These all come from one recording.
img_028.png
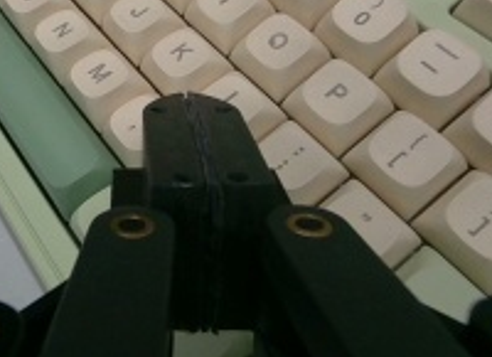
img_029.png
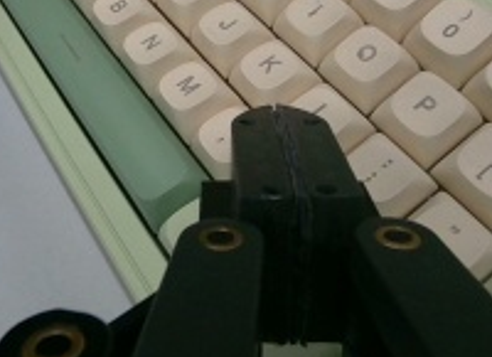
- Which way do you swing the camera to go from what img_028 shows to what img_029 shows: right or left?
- left
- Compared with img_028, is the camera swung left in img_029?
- yes
